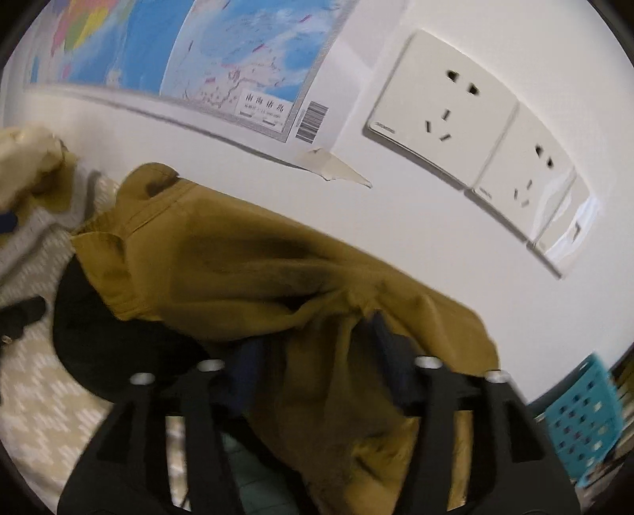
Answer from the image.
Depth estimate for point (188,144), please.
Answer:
roughly 16.0 cm
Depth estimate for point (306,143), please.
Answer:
roughly 14.7 cm
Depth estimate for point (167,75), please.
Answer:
roughly 12.8 cm
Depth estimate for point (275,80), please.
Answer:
roughly 12.5 cm
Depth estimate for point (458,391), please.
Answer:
roughly 6.4 cm
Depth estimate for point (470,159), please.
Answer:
roughly 12.0 cm
